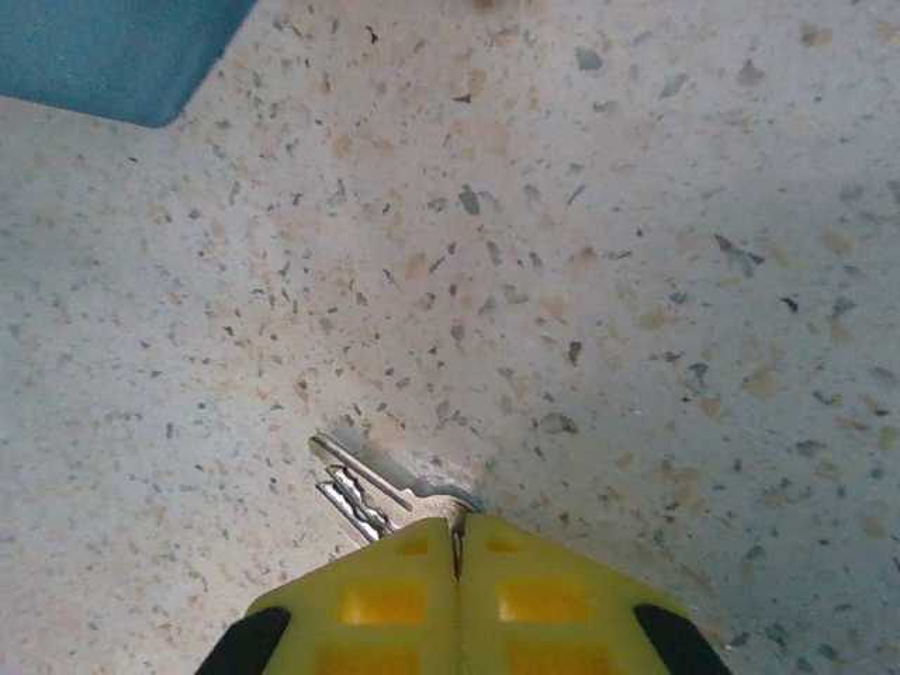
If the key at (x=369, y=485) stays put, which way does the box at (x=114, y=48) go to reach it, right or left? Format: JSON
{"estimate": "right"}

To drag the key at (x=369, y=485) across to the box at (x=114, y=48), does it go up or down in the image? Format: JSON
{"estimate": "up"}

Quick check: if the gripper pushes 2.2 cm straight ahead, do the fingertips go beyond the box at (x=114, y=48)? Format: JSON
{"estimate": false}

